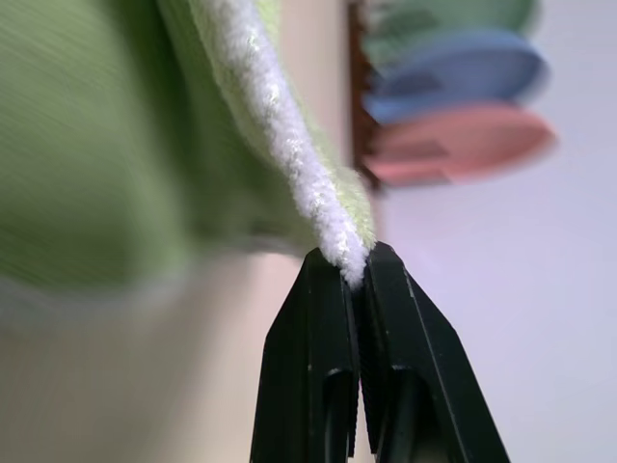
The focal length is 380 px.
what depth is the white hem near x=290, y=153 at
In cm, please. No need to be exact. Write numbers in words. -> Seven centimetres.
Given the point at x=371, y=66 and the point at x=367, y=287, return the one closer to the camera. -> The point at x=367, y=287.
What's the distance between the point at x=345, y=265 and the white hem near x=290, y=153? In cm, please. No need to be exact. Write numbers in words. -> Two centimetres.
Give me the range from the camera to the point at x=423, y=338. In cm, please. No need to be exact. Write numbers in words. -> Six centimetres.
